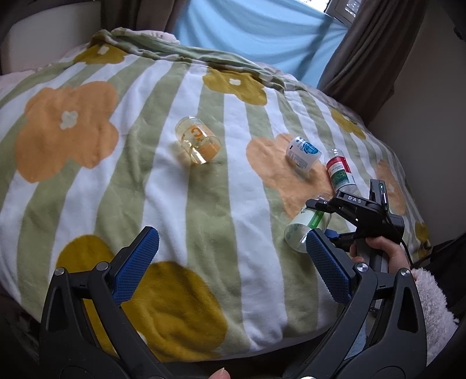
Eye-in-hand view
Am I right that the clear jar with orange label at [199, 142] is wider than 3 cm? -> Yes.
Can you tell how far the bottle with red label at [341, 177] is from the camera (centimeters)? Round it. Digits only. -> 38
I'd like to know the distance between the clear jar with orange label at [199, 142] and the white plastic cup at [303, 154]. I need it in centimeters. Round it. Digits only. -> 24
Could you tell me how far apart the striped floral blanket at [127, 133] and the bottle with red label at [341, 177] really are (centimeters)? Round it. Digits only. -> 49
